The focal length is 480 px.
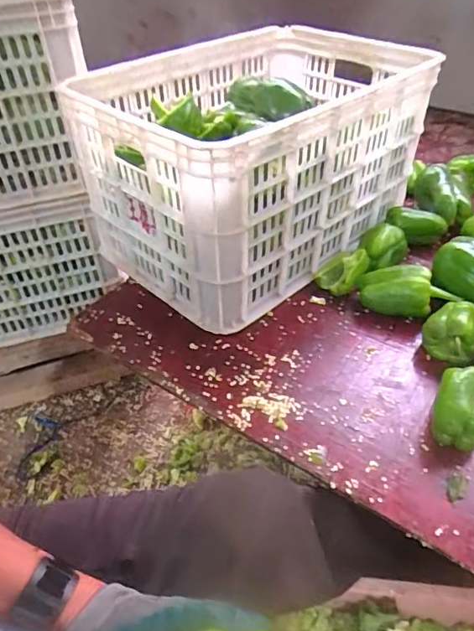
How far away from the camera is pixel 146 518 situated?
0.492 metres

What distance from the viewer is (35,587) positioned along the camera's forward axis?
0.385 metres

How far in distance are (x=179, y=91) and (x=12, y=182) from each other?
1.045 ft

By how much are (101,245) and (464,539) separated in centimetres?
70.2

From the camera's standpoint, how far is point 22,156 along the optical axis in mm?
763

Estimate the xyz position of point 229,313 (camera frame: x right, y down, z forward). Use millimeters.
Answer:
(-11, -3, 680)

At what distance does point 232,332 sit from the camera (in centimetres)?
70.0

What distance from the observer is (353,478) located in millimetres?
535

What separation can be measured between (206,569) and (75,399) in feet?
2.268

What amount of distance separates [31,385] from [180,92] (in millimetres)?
691

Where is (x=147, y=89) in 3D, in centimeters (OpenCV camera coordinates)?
(-14.8, -37.4, 79.1)

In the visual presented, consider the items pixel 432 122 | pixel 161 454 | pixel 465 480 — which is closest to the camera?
pixel 465 480

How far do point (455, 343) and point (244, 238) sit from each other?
1.013 feet

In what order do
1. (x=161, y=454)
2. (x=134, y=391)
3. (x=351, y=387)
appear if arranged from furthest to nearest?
(x=134, y=391) > (x=161, y=454) > (x=351, y=387)

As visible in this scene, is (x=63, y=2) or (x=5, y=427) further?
(x=5, y=427)

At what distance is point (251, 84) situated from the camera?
742 mm

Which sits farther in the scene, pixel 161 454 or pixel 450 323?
pixel 161 454

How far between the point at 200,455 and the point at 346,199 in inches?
21.90

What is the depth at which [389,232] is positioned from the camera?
0.791 meters

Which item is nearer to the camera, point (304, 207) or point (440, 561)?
point (440, 561)

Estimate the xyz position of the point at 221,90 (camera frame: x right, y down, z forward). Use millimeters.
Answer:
(-28, -413, 878)

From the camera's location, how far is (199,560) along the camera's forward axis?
0.468 m

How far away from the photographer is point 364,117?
2.210 ft
